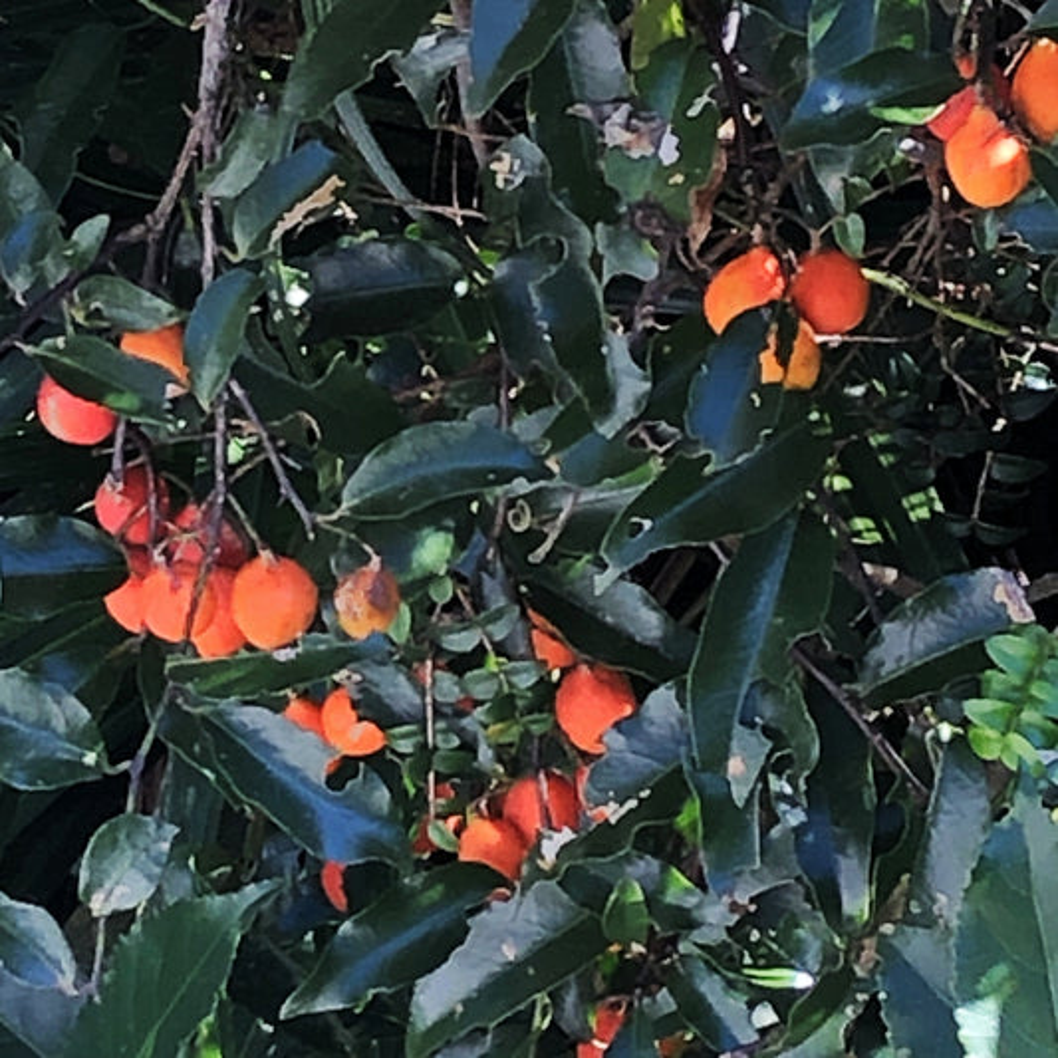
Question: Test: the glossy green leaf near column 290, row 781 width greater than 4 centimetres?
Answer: no

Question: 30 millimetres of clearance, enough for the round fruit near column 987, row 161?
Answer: yes

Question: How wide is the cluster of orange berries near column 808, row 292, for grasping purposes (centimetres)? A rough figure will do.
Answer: 3 centimetres

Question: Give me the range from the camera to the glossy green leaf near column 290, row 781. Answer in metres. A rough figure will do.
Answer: 0.51 metres

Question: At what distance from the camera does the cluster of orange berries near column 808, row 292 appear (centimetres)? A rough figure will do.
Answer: 49 centimetres

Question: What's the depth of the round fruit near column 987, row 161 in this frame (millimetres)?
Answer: 444 millimetres

